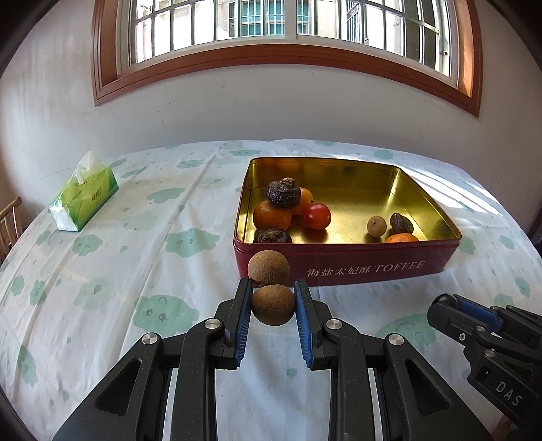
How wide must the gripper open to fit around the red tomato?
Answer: ~3.1 cm.
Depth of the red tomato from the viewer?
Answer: ~22.3 cm.
